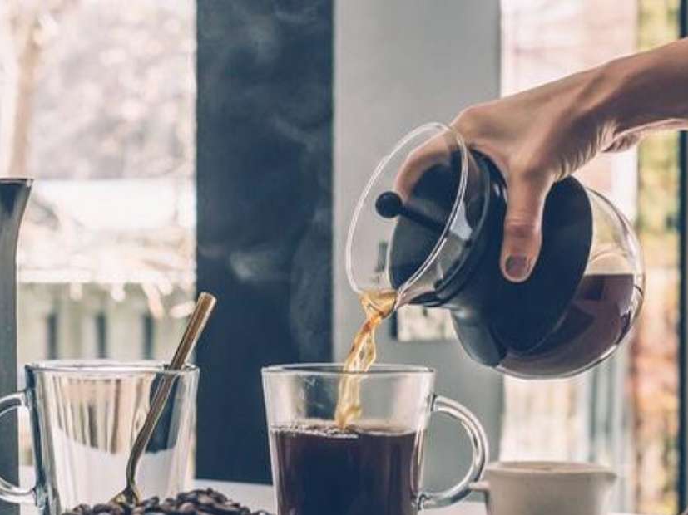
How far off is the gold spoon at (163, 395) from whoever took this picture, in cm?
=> 111.5
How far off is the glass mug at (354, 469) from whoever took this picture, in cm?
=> 108.5
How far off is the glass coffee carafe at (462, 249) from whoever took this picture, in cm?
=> 109.5
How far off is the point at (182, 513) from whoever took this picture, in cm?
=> 103.3
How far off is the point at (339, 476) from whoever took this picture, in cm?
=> 108.4
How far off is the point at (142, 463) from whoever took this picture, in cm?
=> 111.6
